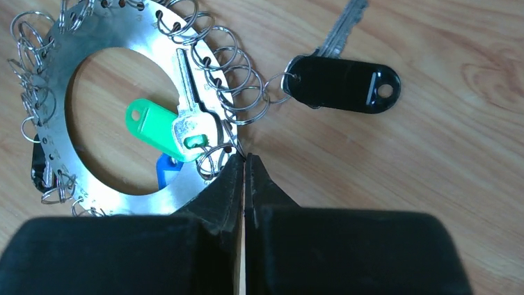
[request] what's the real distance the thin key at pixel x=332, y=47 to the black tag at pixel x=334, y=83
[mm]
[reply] My estimate is 16 millimeters.
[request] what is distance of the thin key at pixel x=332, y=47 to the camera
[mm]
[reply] Somewhere near 132 millimeters.
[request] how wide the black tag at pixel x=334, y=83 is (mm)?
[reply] About 21 millimeters.
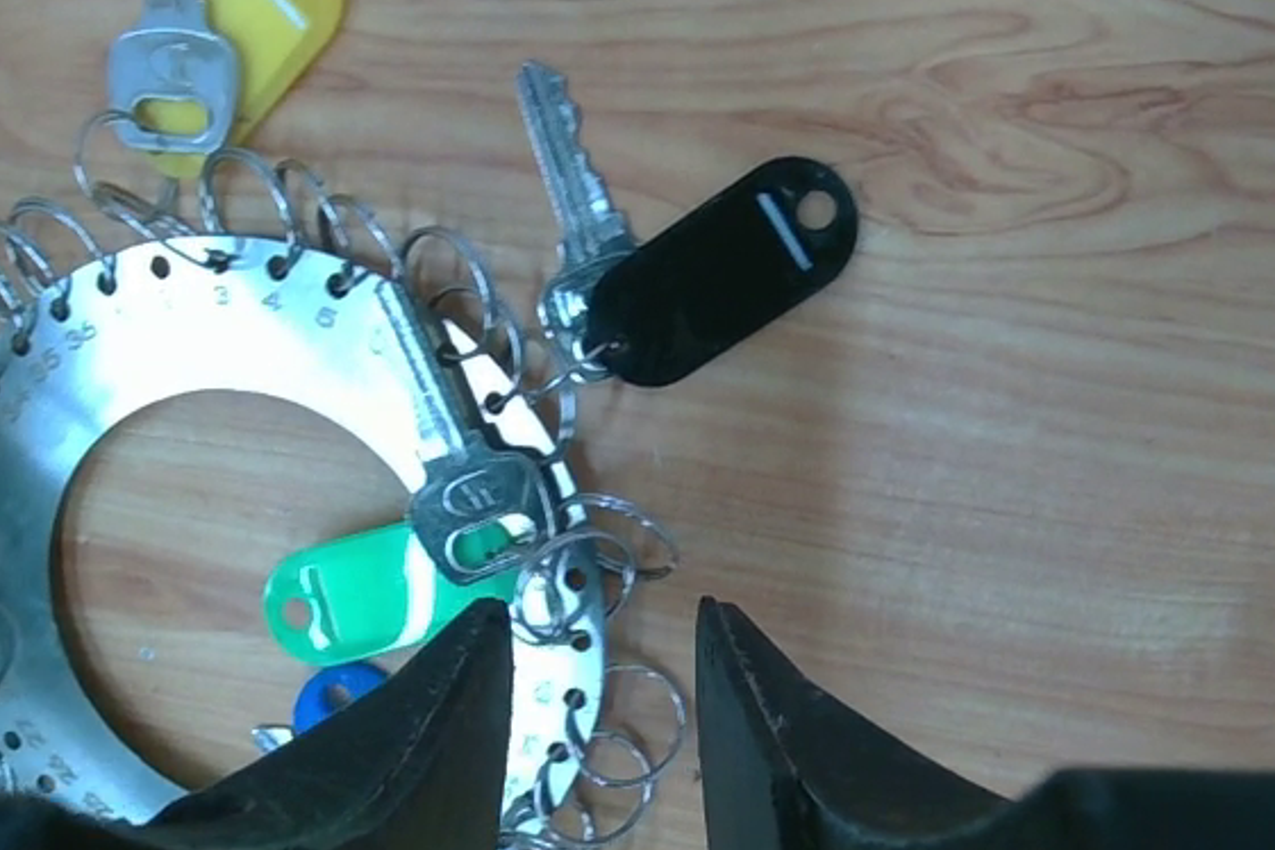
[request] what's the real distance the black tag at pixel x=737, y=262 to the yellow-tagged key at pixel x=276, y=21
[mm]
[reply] My estimate is 87 millimeters.
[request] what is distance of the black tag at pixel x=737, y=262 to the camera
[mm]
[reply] Somewhere near 159 millimeters.
